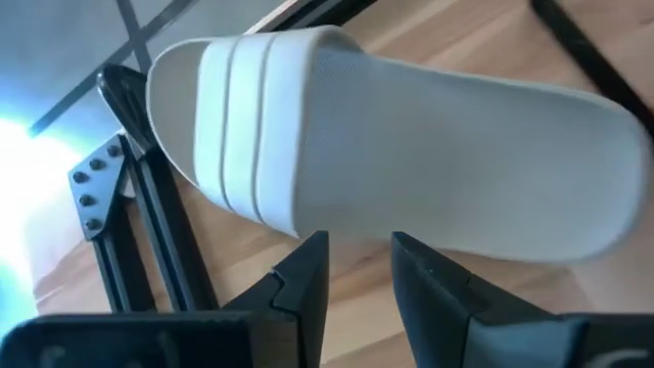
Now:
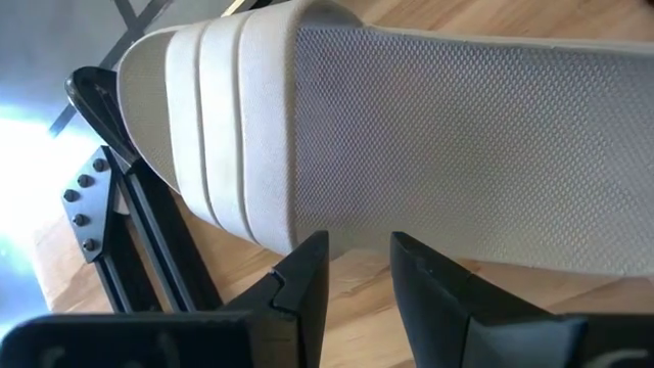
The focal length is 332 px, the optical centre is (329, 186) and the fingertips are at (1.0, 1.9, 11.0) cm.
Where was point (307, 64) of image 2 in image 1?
[319, 81]
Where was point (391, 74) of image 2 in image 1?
[384, 94]
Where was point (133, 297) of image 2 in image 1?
[128, 279]
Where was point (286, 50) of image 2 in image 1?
[305, 67]
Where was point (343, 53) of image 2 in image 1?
[351, 74]
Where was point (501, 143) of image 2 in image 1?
[476, 155]
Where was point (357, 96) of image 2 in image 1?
[355, 110]
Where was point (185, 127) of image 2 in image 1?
[211, 121]
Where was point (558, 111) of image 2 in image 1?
[524, 135]
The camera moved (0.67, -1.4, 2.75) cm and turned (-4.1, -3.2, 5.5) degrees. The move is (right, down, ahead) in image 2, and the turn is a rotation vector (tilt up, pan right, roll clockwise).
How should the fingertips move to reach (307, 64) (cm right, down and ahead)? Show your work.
Same point in image 1: (319, 81)
Lens distortion: small
Without the rotation = (319, 81) rotated by (4.1, 3.2, -5.5) degrees = (326, 55)
Shift in x = 326 − 307 = 19 px
Pixels from centre = 326 − 329 = -3 px
Depth = (focal length × move right − pixels from centre × move ahead) / shift = (332 × 0.67 − (-3) × 2.75) / 19 = (222.44 − (-8.25)) / 19 = 230.69 / 19 = 12.1 cm
Right of the camera = (x − centre x) × depth / focal length = (307 − 329) × 12.1 / 332 = -0.8 cm
Down from the camera = (y − centre y) × depth / focal length = (64 − 186) × 12.1 / 332 = -4.4 cm
Offset = (right, down, depth) − fingertips = (-0.8, -4.4, 12.1) − (1.0, 1.9, 11.0) = (-1.8, -6.3, 1.1) cm
Between the fingers? no
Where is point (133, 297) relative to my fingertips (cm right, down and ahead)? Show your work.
Same point in image 1: (128, 279)
Lens distortion: small
Without the rotation = (128, 279) rotated by (4.1, 3.2, -5.5) degrees = (164, 268)
Shift in x = 164 − 133 = 31 px
Pixels from centre = 164 − 329 = -165 px
Depth = (focal length × move right − pixels from centre × move ahead) / shift = (332 × 0.67 − (-165) × 2.75) / 31 = (222.44 − (-453.75)) / 31 = 676.19 / 31 = 21.8 cm
Right of the camera ≈ -13.1 cm
Down from the camera ≈ 7.4 cm
Offset = (right, down, depth) − fingertips = (-13.1, 7.4, 21.8) − (1.0, 1.9, 11.0) = (-14.1, 5.5, 10.8) cm
Between the fingers? no
